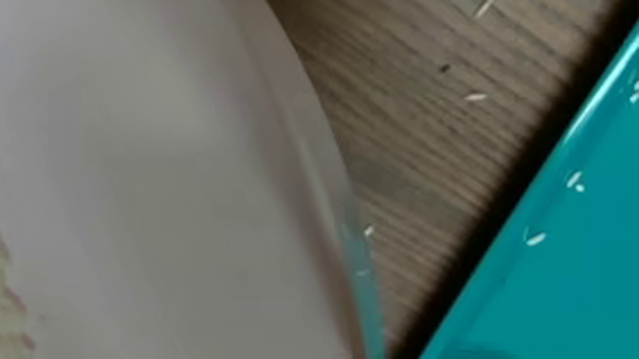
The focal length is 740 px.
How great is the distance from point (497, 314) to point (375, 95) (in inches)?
3.41

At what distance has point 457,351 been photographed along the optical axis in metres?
0.25

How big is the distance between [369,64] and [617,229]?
0.321ft

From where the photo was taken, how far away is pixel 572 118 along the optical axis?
0.22m

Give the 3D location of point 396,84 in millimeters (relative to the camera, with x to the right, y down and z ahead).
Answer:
(24, -29, 221)

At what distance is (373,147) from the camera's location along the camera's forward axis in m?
0.23

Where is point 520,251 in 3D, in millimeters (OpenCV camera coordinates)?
(66, 24, 237)

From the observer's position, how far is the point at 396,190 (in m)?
0.23

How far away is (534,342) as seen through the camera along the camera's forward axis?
9.85 inches

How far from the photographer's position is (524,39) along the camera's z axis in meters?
0.21

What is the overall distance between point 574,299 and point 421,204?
6.3cm

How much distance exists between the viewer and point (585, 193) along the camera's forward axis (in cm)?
22.9

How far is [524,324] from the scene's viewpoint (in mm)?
248

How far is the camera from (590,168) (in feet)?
0.74

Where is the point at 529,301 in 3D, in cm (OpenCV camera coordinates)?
(7.1, 4.1, 24.5)
